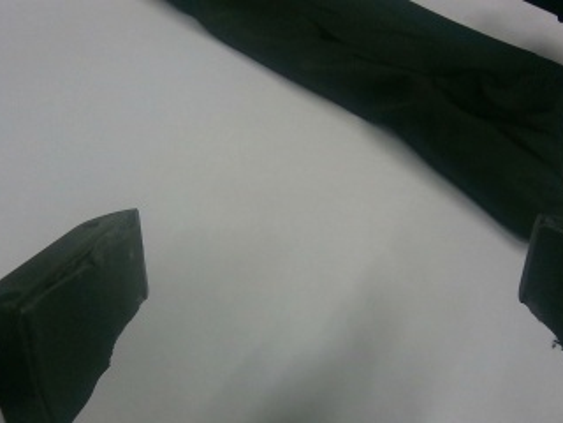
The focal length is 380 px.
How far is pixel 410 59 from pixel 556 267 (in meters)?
0.26

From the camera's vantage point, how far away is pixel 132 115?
0.21 m

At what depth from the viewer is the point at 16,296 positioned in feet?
0.19

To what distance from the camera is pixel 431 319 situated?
166 mm

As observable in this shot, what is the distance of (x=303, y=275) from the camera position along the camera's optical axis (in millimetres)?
169

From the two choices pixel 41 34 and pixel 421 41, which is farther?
pixel 421 41

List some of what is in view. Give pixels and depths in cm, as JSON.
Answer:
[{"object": "cloth", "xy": [416, 87], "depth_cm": 22.8}]

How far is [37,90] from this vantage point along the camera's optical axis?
8.25 inches

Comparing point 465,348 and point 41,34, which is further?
point 41,34

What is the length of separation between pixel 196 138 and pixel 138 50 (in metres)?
0.09

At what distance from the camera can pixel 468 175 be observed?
0.697 feet

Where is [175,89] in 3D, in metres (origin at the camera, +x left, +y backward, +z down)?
(0.064, -0.231, -0.073)

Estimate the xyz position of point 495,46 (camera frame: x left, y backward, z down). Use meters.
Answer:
(-0.184, -0.318, -0.141)

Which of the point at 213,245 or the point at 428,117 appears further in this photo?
the point at 428,117

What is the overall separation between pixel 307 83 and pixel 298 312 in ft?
0.52

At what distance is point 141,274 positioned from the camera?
0.296ft

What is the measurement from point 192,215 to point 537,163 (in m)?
0.19

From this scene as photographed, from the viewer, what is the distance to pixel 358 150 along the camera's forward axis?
0.744ft
